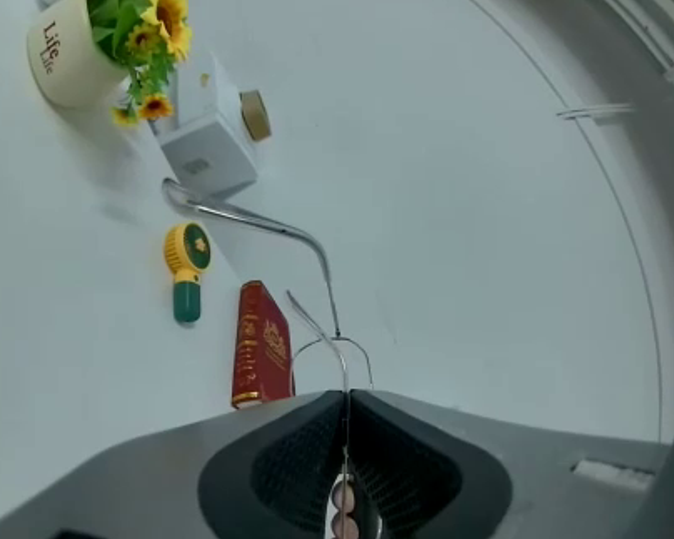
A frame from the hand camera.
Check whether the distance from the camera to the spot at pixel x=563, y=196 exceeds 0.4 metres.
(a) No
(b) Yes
(b) Yes
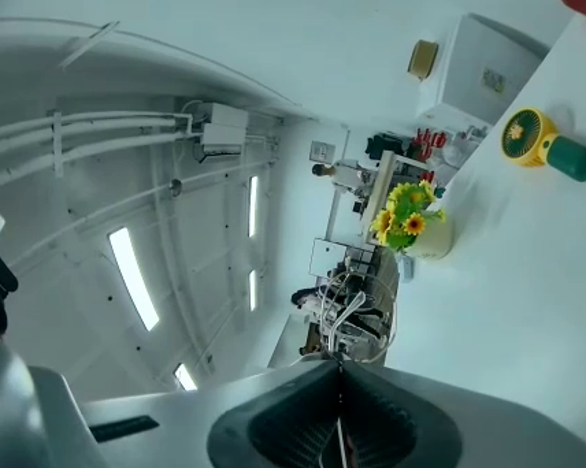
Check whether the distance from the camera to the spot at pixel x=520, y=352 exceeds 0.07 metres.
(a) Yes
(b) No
(a) Yes
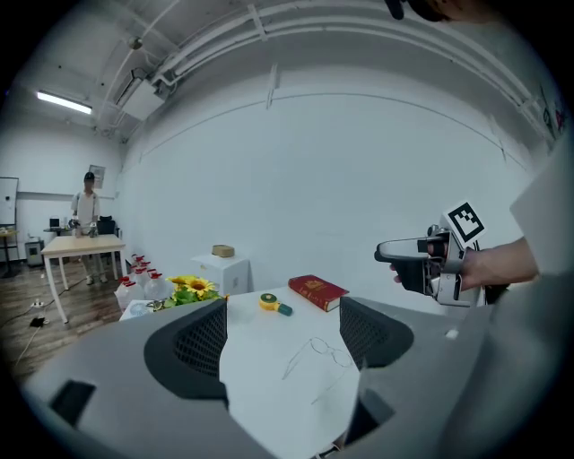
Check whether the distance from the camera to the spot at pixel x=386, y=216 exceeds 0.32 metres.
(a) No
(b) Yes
(b) Yes
